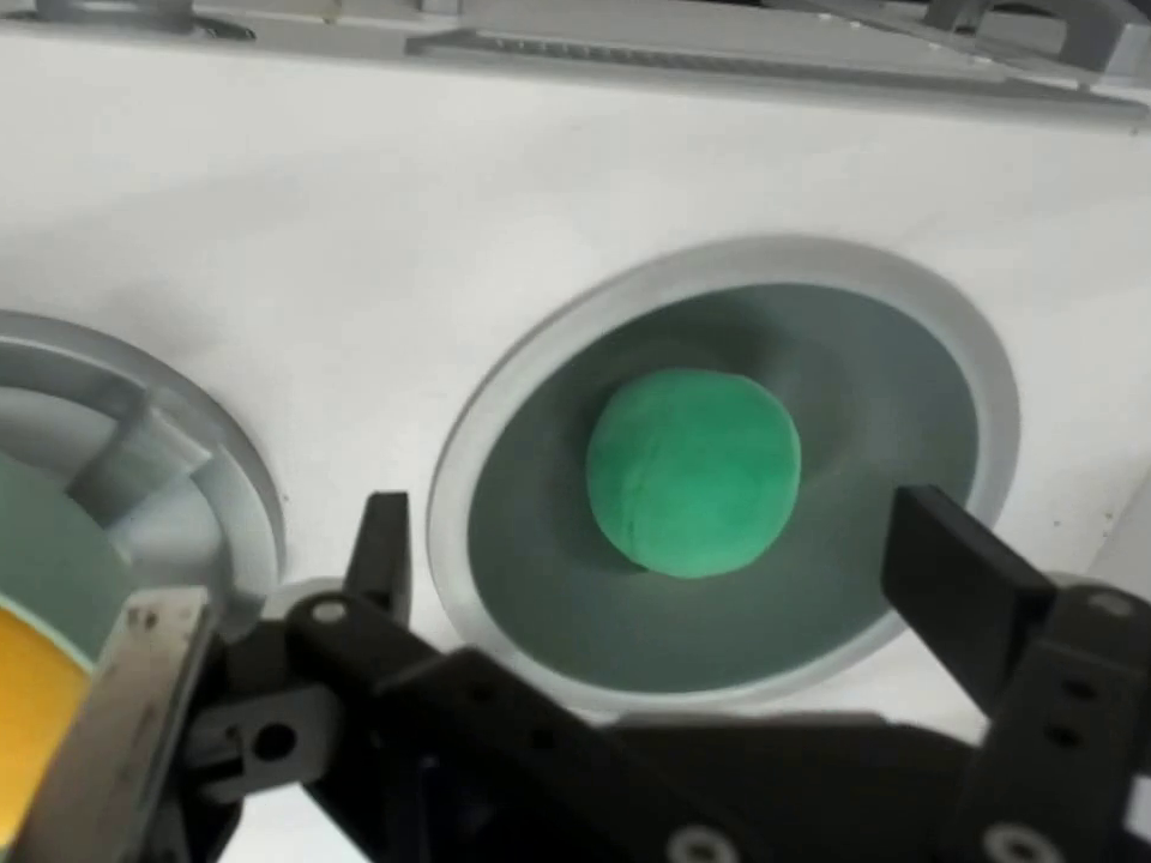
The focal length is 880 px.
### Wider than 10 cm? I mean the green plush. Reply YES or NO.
NO

